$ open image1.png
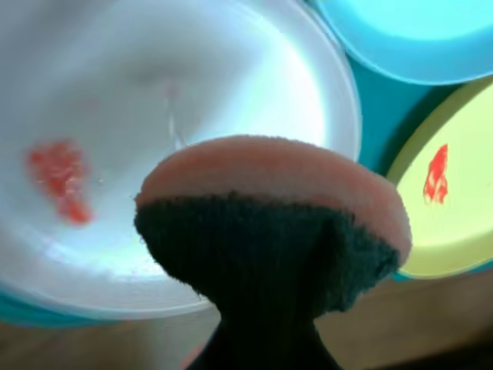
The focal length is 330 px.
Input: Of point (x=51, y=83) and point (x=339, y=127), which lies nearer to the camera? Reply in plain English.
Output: It looks like point (x=51, y=83) is nearer.
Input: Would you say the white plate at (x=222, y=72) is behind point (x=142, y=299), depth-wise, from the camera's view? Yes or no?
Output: No.
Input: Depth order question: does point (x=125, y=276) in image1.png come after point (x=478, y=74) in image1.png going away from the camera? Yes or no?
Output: Yes.
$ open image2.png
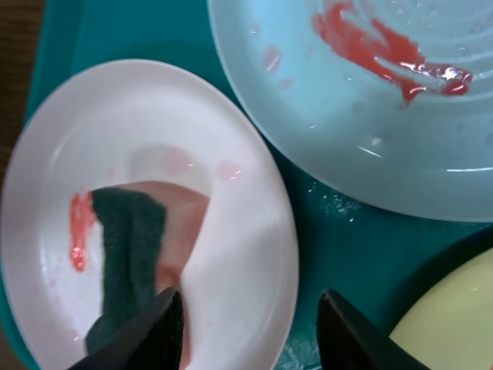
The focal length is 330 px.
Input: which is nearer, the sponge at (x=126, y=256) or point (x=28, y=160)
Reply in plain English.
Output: The sponge at (x=126, y=256) is nearer.
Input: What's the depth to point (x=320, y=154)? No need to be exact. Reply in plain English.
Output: The camera is 0.13 metres from point (x=320, y=154).
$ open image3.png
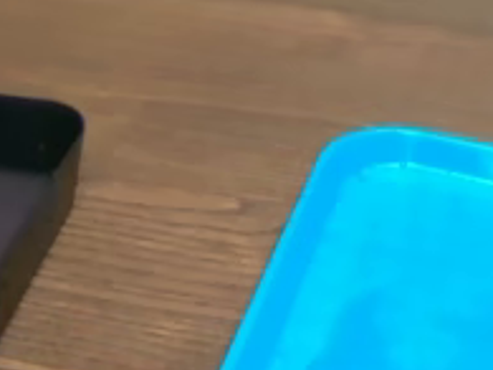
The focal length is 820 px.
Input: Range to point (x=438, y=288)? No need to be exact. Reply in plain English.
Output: Its depth is about 0.36 metres.
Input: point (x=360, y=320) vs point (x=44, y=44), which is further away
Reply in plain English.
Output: I think point (x=44, y=44).
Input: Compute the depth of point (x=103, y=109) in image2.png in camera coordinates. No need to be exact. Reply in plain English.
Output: Approximately 0.19 metres.
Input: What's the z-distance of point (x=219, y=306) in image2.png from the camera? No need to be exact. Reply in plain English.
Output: Roughly 0.17 metres from the viewpoint.
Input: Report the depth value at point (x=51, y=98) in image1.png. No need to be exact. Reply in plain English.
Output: It's about 0.13 metres away.
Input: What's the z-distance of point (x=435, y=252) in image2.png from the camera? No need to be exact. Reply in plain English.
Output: Point (x=435, y=252) in image2.png sits about 0.13 metres away.
